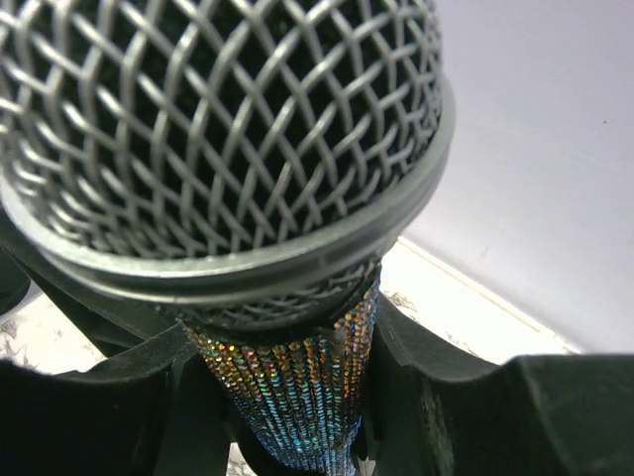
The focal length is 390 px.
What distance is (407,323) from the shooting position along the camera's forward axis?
98mm

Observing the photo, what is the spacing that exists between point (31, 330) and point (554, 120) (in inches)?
27.18

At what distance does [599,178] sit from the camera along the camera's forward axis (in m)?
0.32

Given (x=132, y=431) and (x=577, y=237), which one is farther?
(x=577, y=237)

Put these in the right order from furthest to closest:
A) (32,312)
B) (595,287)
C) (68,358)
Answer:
(32,312) > (68,358) > (595,287)

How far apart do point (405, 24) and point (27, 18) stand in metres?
0.04

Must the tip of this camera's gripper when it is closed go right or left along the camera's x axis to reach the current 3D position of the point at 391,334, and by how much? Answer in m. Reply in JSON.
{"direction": "right", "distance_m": 0.023}

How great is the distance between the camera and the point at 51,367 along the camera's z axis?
0.52 metres

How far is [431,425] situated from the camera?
0.06 meters

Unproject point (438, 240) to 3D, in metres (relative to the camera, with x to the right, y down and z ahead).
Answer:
(0.163, 0.000, 0.533)

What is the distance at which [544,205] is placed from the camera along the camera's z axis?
37.4 cm

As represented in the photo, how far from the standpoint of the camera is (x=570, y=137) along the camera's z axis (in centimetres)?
31.2

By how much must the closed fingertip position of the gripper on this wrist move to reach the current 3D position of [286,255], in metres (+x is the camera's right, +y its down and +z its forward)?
(0.002, -0.018, -0.100)

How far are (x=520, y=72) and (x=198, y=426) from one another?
33.5cm

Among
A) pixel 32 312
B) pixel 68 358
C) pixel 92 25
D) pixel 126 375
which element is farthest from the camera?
pixel 32 312

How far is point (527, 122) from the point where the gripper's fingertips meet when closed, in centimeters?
28.3

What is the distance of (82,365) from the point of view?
51.2 centimetres

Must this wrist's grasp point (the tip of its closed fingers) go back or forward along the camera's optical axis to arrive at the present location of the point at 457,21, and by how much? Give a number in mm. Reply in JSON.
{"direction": "forward", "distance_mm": 162}

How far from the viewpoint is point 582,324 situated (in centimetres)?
44.0

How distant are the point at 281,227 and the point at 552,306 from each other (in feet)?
1.65

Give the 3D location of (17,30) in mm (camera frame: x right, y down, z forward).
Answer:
(-31, -22, 40)

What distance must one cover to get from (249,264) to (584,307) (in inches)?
19.03

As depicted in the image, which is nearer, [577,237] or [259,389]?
[259,389]

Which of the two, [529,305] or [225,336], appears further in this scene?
[529,305]

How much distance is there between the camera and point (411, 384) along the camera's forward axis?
0.06 metres

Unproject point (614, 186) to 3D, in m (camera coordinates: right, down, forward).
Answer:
(0.240, -0.043, 0.313)

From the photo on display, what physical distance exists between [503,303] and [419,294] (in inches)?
4.17
